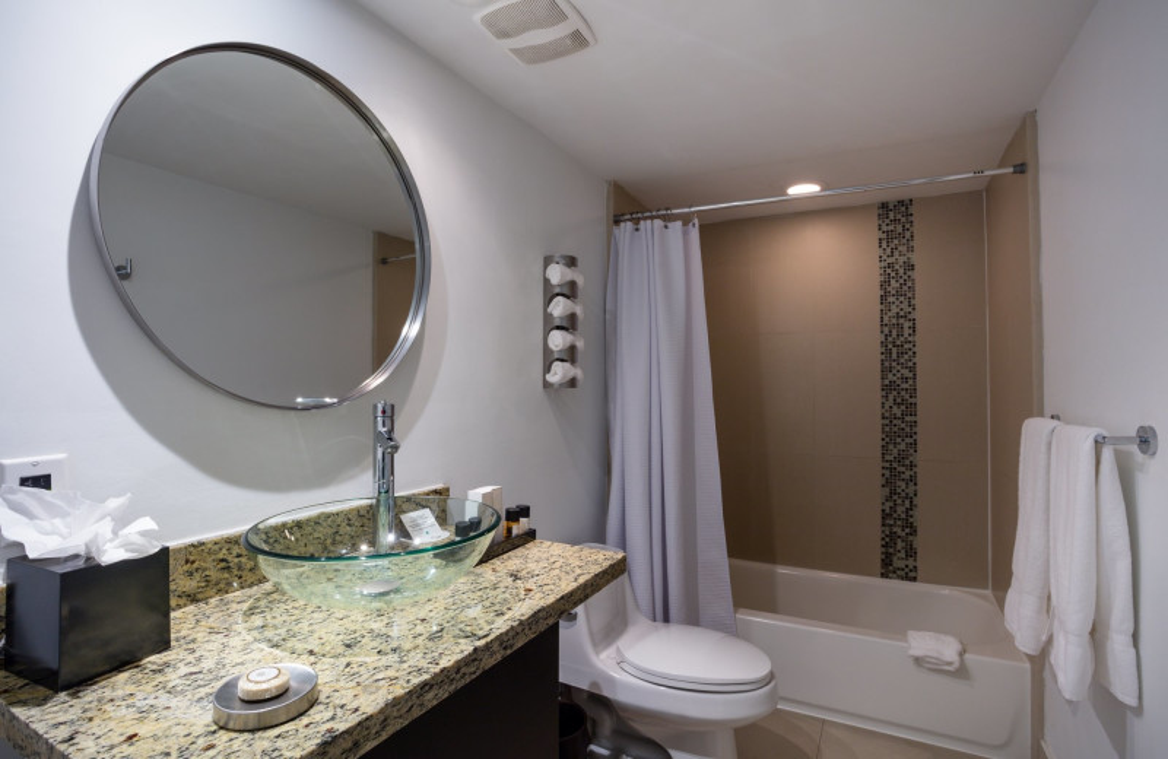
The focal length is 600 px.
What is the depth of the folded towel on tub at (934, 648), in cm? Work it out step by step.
Opposite edges: (906, 645), (963, 654)
True size: about 21.8 cm
Apparent size = sqrt((963 - 906)^2 + (654 - 645)^2) = 58 px
Distance from the camera = focal length * true size / apparent size = 600 * 21.8 / 58 = 225.5 cm
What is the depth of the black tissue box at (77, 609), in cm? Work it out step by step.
Opposite edges: (6, 618), (170, 618)
True size: about 21.8 cm
Apparent size = 170 - 6 = 164 px
Distance from the camera = focal length * true size / apparent size = 600 * 21.8 / 164 = 79.8 cm
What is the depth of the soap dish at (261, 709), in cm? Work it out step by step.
Opposite edges: (212, 708), (318, 687)
True size: about 12.8 cm
Apparent size = sqrt((318 - 212)^2 + (708 - 687)^2) = 108 px
Distance from the camera = focal length * true size / apparent size = 600 * 12.8 / 108 = 71.1 cm
